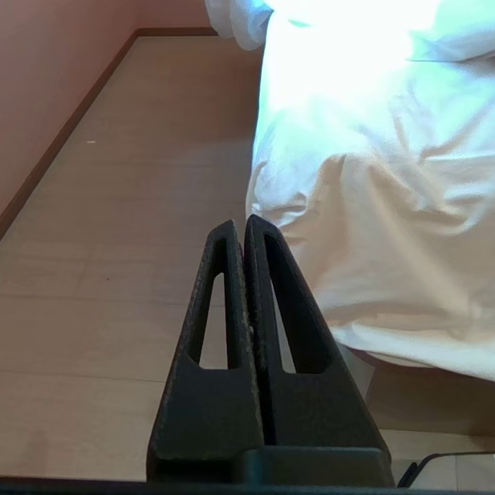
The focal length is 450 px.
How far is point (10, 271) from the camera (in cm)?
104.4
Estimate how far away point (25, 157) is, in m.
1.242
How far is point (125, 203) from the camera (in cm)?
121.0
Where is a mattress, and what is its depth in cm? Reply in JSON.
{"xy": [450, 201], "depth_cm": 41.7}
